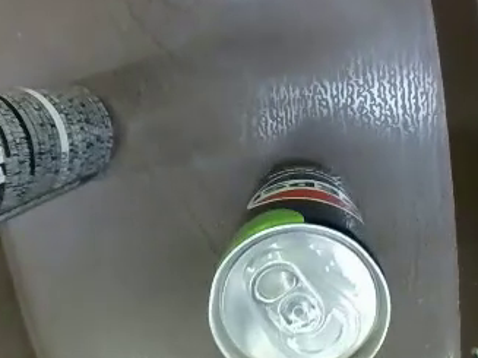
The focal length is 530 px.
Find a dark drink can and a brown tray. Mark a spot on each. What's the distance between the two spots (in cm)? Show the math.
Dark drink can: at (300, 291), depth ≈ 14.4 cm
Brown tray: at (300, 53), depth ≈ 24.2 cm
Difference in the image plane ≈ 9.8 cm
Depth difference = 24.2 - 14.4 = 9.8 cm
Distance = √(difference in the image plane² + depth difference²) = √(9.8² + 9.8²) = 13.9 cm
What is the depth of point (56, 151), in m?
0.191
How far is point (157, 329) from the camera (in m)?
0.286
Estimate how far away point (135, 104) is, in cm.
25.3
